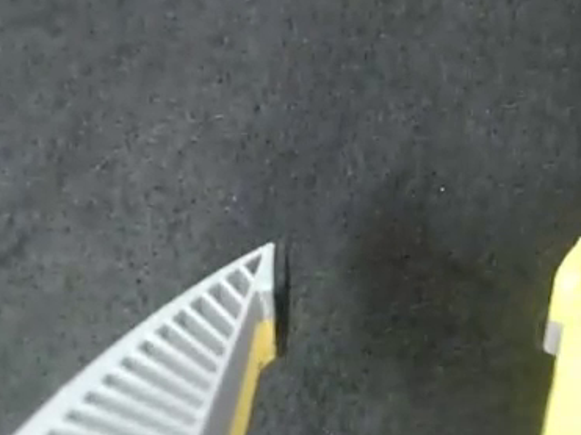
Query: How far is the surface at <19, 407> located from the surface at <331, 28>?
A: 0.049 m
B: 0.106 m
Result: B: 0.106 m
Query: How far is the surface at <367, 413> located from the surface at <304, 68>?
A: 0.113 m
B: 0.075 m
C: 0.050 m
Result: B: 0.075 m
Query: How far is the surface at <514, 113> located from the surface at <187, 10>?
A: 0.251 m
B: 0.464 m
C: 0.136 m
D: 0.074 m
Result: D: 0.074 m
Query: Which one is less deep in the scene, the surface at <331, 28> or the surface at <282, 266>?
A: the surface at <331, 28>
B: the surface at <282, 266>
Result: B: the surface at <282, 266>
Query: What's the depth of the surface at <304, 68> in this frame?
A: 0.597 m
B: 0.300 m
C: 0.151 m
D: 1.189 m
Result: C: 0.151 m
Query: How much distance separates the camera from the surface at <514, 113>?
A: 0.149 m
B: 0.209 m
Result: A: 0.149 m
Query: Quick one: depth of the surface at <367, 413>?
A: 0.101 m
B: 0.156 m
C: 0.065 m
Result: B: 0.156 m
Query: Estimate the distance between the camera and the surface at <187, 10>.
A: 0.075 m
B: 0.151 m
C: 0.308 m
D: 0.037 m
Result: B: 0.151 m
